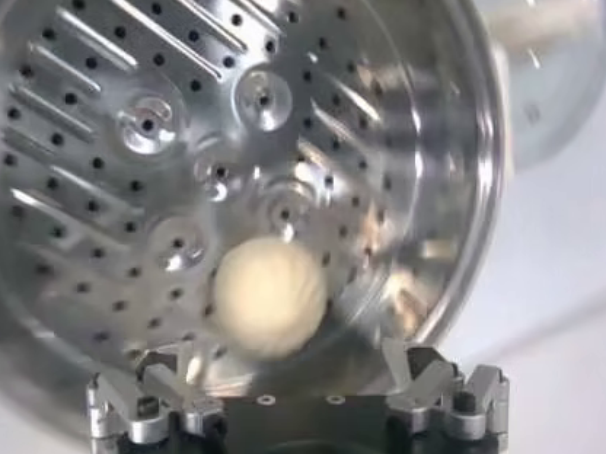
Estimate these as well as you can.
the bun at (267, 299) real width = 7 cm
